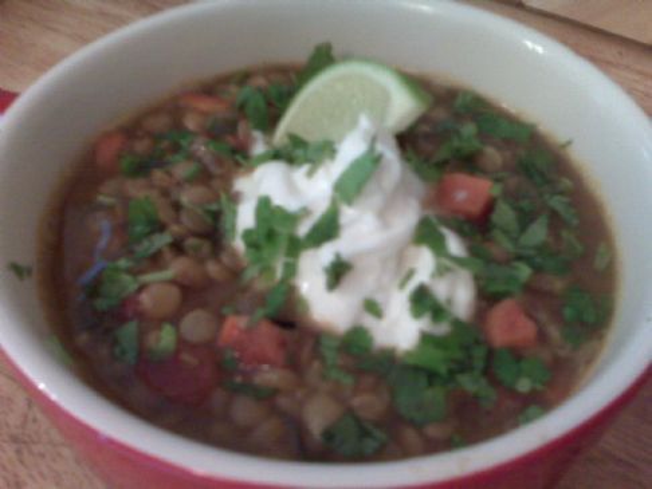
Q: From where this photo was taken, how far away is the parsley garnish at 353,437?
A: around 28.4cm
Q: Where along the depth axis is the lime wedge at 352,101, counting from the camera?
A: around 33.1cm
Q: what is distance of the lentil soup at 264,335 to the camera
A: around 29.9cm
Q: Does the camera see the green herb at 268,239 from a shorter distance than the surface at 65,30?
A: yes
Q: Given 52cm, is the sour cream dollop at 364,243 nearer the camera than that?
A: yes
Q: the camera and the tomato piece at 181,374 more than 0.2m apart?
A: yes
